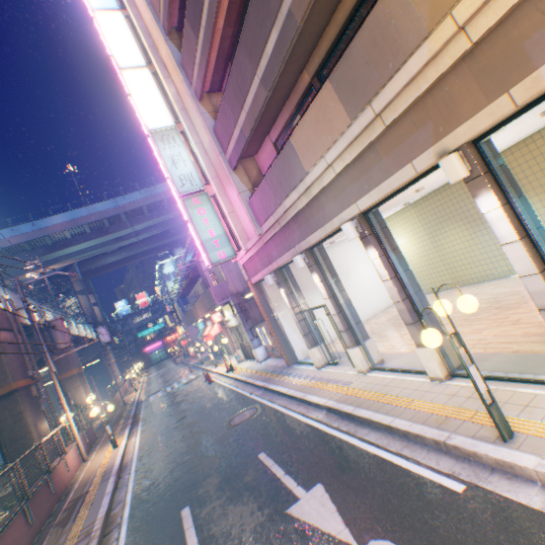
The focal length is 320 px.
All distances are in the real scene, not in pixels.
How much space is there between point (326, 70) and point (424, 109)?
4.32 meters

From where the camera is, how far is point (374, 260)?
764cm

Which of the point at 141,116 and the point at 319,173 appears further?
the point at 141,116

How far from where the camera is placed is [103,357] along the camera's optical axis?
192 feet

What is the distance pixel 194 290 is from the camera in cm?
3109

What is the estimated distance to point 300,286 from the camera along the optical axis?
16209mm

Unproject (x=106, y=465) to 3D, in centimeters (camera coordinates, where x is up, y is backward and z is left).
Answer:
(-804, -1357, 698)

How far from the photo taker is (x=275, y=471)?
743 centimetres

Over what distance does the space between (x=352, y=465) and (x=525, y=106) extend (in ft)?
21.7

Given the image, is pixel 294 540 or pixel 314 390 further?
pixel 314 390

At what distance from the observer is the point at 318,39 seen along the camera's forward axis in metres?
7.70

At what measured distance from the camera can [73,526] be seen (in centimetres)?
918

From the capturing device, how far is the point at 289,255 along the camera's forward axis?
435 inches

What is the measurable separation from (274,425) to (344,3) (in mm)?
11260

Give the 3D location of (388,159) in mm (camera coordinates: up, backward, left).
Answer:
(2239, -6140, -2276)

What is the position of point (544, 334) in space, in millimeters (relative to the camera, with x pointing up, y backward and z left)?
(-1352, -7233, -6063)

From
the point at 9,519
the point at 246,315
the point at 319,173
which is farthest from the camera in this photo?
the point at 246,315

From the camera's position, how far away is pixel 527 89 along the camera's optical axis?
13.1ft

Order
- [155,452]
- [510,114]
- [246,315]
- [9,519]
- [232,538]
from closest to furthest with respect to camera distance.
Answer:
[510,114]
[232,538]
[9,519]
[155,452]
[246,315]

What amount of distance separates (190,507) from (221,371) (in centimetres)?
1533

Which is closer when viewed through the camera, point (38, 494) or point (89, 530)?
point (89, 530)

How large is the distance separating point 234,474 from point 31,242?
4986cm

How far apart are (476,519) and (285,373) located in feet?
33.9
